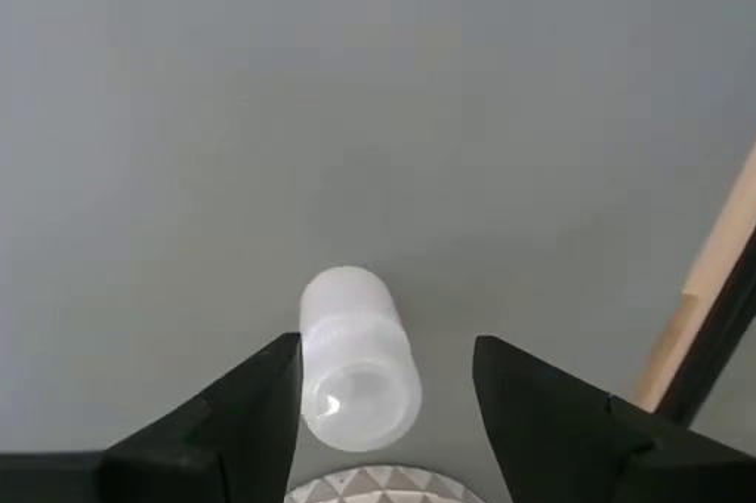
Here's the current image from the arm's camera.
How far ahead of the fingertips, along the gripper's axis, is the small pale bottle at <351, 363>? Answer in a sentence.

The along-axis distance from the fingertips to the small pale bottle at <351, 363> works out to 9mm.

